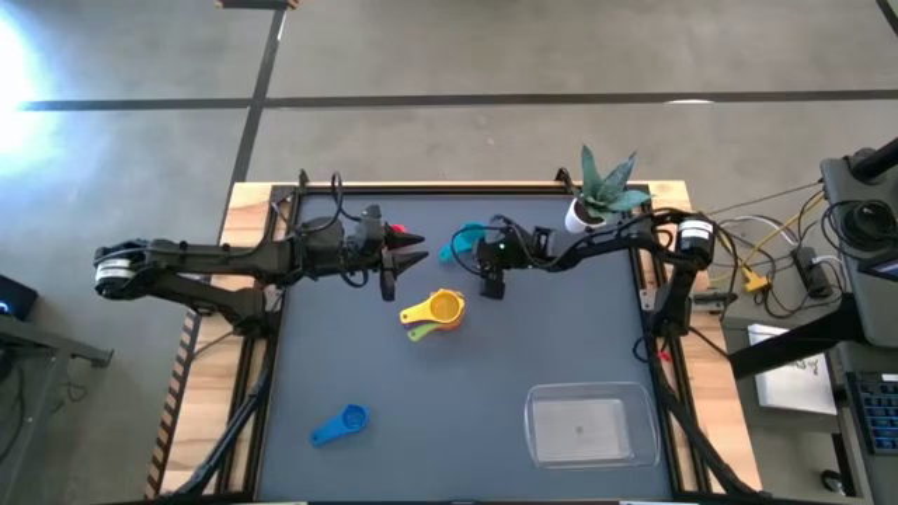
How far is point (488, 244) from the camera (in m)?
0.94
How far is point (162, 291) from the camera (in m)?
0.76
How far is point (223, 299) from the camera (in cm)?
86.5
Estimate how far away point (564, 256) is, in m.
0.83
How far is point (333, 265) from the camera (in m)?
0.78
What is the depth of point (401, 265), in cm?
82.8
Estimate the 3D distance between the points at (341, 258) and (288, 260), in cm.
8.8
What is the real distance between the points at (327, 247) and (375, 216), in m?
0.15
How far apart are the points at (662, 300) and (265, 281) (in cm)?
76.6
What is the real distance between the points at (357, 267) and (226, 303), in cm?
28.9
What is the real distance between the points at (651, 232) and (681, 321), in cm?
29.5
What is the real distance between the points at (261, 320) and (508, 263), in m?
0.53
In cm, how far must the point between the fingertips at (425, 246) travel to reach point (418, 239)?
1.9
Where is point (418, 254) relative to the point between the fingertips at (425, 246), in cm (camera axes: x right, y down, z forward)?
-1.2, 1.6, -2.3
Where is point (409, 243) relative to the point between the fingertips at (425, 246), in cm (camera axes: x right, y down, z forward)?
-3.2, -0.5, 0.5
